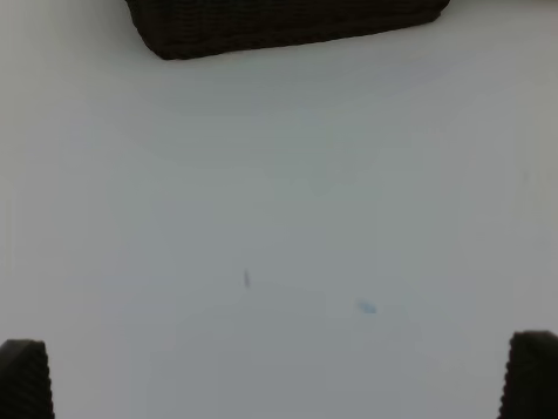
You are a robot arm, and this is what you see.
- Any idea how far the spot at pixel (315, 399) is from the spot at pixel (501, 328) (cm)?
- I get 11.3 cm.
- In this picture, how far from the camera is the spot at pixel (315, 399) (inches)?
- About 14.6 in from the camera.
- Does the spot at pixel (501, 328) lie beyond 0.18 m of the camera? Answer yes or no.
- yes
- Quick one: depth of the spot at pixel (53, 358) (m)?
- Depth: 0.379 m.
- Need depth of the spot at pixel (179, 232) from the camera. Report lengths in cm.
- 43.2 cm, roughly.
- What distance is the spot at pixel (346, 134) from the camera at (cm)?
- The camera is 49.0 cm from the spot at pixel (346, 134).
